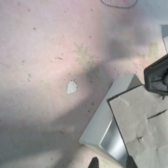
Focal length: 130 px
- the floral mat @ column 13, row 62 depth from viewpoint: 0.099 metres
- the spot at column 140, row 10 depth (from camera): 0.197 metres
- relative depth the spot at column 123, row 66 wrt the spot at column 31, row 38: 0.046 metres
- depth reading for the spot at column 148, row 24: 0.204 metres
